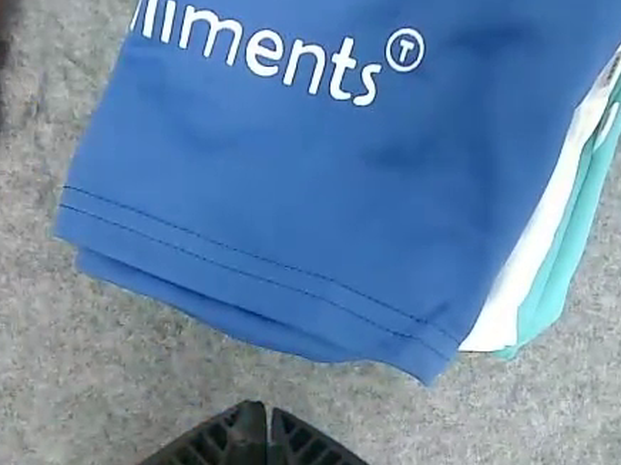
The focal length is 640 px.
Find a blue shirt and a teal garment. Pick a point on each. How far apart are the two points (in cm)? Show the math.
Blue shirt: pixel (382, 162), depth ≈ 20.4 cm
Teal garment: pixel (581, 189), depth ≈ 23.5 cm
Difference in the image plane ≈ 7.6 cm
Depth difference = 23.5 - 20.4 = 3.1 cm
Distance = sqrt(difference in the image plane^2 + depth difference^2) = sqrt(7.6^2 + 3.1^2) = 8.2 cm
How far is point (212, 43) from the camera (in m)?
0.207
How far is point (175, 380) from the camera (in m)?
0.261
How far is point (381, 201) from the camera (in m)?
0.203
